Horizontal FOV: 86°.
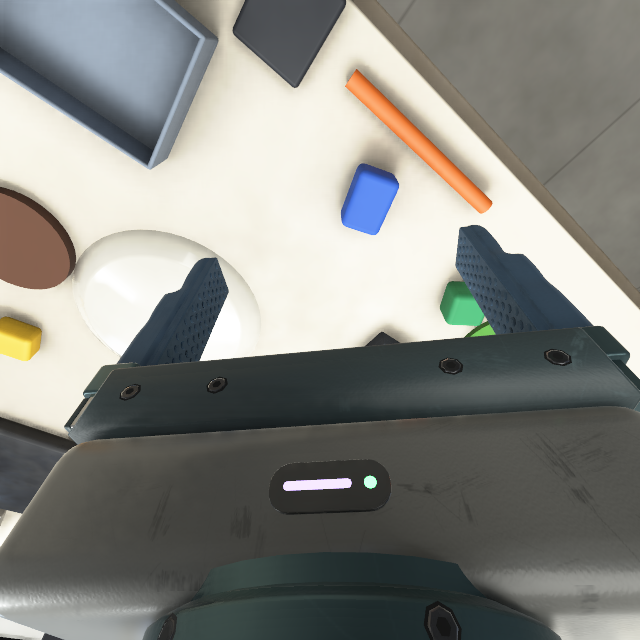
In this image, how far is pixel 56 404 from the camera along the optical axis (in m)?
0.450

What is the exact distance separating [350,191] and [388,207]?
32 mm

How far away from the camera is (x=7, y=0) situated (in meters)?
0.203

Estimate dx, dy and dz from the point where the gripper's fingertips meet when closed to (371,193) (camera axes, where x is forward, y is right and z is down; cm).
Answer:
(8.9, 3.0, -6.5)

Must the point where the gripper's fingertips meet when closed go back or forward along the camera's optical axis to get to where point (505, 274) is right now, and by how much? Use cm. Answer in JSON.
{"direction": "back", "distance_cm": 4.6}

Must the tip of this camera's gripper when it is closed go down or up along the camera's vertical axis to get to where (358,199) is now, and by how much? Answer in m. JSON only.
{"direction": "up", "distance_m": 0.062}

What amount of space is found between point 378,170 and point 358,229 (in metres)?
0.045

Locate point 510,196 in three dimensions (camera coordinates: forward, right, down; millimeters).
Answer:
(278, 156, -101)

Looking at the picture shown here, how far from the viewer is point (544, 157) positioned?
0.957 metres

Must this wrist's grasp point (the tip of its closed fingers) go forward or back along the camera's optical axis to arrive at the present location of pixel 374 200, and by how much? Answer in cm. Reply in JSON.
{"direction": "forward", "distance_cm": 9.2}

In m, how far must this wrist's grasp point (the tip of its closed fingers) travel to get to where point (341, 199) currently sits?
0.140

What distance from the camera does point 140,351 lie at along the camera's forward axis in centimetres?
10.9

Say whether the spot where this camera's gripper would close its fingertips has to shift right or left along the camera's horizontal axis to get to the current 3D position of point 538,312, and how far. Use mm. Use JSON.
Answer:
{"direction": "right", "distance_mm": 55}

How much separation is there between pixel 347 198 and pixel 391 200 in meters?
0.035

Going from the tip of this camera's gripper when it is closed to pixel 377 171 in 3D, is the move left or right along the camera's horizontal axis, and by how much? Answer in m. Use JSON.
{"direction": "right", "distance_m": 0.035}

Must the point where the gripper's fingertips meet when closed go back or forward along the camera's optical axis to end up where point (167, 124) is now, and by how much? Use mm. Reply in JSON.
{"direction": "forward", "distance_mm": 58}

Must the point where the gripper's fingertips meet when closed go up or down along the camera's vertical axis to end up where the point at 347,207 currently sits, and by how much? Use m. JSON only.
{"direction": "up", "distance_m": 0.058}

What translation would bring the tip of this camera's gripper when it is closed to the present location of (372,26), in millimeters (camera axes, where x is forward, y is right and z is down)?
(53, 26, -158)

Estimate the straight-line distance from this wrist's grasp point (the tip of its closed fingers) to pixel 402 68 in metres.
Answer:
0.162

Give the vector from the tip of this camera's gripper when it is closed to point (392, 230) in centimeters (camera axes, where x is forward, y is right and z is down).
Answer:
(13.6, 5.6, -5.0)
